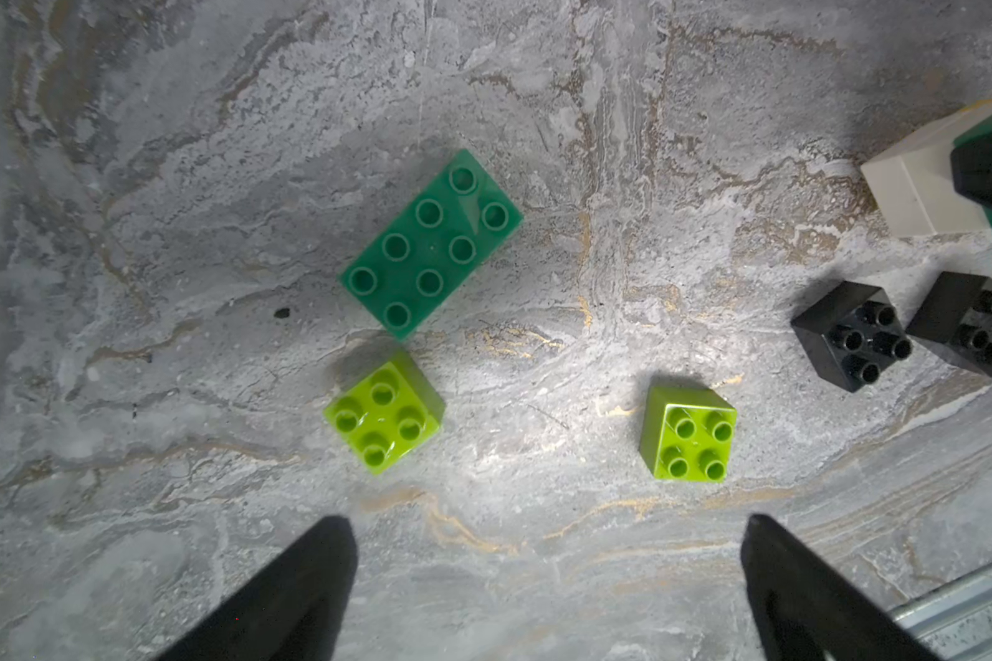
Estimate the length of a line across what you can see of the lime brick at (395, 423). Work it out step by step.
Real size ≈ 3.0 cm
Opposite edges: (362, 380), (413, 447)
Apparent size = √((413 − 362)² + (447 − 380)²) = 84 px
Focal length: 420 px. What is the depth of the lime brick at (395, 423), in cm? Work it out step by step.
Distance from the camera = focal length × real size ÷ apparent size = 420 × 3.0 ÷ 84 = 15.0 cm
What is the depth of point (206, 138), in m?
0.153
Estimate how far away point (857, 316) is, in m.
0.173
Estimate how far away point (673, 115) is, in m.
0.170
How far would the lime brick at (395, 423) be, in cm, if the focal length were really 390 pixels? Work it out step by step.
Distance from the camera = focal length × real size ÷ apparent size = 390 × 3.0 ÷ 84 = 13.9 cm
